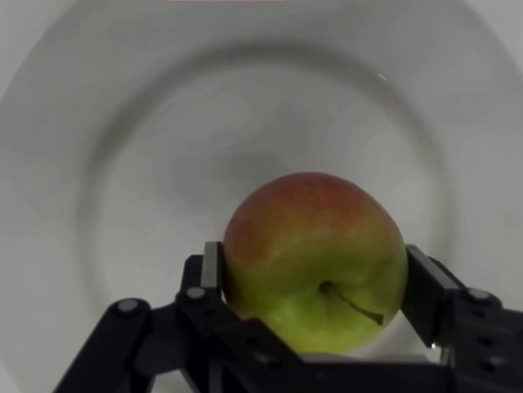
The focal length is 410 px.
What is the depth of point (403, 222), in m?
0.19
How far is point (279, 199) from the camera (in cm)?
14.3
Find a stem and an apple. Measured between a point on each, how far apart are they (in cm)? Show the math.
Stem: pixel (356, 306), depth ≈ 13.9 cm
Apple: pixel (312, 244), depth ≈ 13.3 cm
Gap in the image plane ≈ 2.7 cm
Depth gap = 13.9 - 13.3 = 0.6 cm
Straight-line distance = √(gap in the image plane² + depth gap²) = √(2.7² + 0.6²) = 2.8 cm
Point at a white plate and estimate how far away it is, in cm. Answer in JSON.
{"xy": [25, 208], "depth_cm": 17.6}
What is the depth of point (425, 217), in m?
0.19
